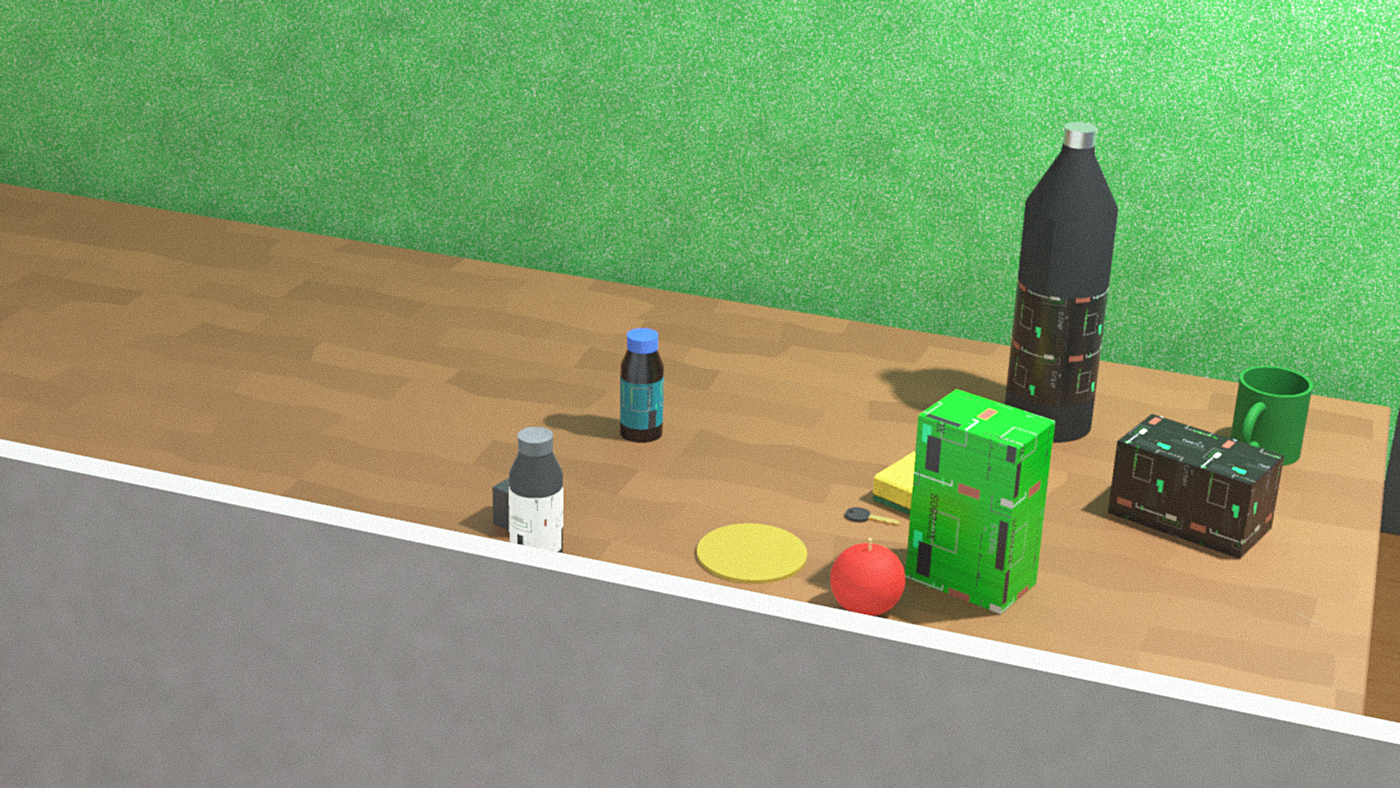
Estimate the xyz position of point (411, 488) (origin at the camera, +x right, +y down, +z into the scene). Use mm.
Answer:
(-268, 88, 1889)

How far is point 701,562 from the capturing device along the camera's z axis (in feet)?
5.83

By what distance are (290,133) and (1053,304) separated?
1001 millimetres

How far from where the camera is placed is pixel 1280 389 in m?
2.00

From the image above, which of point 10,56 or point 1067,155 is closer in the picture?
point 1067,155

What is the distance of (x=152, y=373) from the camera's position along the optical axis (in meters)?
2.09

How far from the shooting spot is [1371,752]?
1.15 m

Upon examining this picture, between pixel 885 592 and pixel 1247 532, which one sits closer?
pixel 885 592

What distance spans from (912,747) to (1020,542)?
490 millimetres

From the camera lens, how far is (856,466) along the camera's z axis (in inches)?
76.77

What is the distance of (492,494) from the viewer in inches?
71.62

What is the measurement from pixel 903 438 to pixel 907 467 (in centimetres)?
11.3

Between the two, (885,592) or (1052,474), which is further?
(1052,474)

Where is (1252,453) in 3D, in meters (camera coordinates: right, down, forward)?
(0.497, 0.054, 1.830)

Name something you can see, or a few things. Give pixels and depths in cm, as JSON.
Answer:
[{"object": "key", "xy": [866, 516], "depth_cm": 185.7}]

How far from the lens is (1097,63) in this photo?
209.3 cm

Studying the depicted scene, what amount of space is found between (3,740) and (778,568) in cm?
64.9

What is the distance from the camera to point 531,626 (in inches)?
51.41
